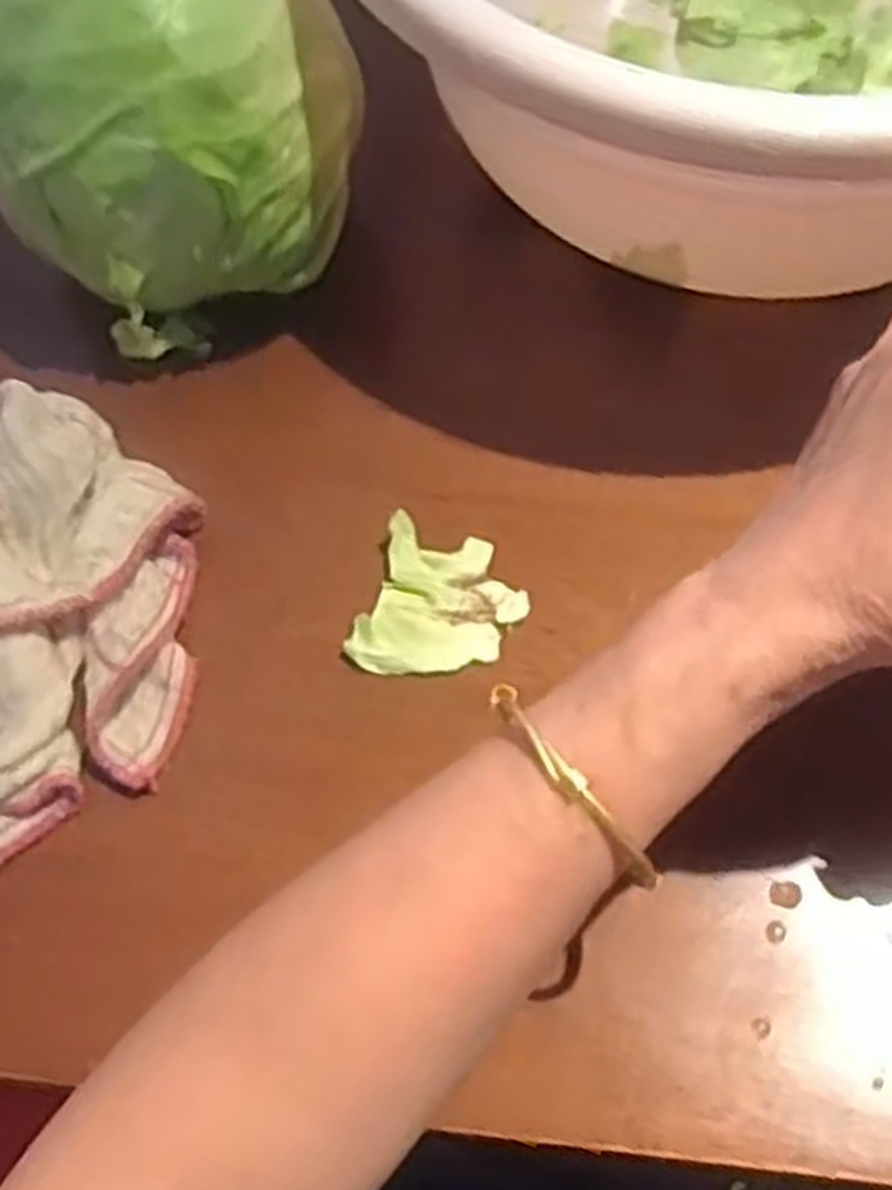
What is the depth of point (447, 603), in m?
0.384
